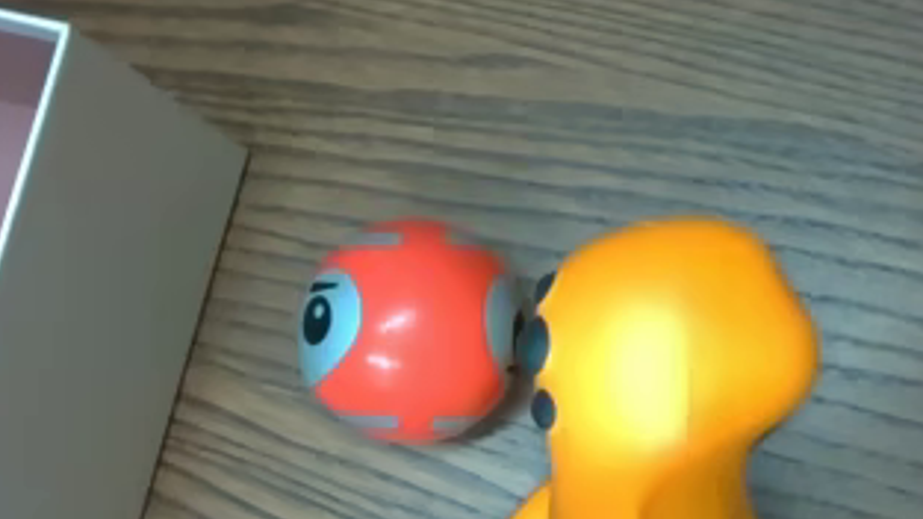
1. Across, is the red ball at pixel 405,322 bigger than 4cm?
yep
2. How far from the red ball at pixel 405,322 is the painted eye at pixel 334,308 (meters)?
0.018m
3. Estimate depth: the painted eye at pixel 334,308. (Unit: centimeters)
23.2cm
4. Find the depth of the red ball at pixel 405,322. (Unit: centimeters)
23.0cm
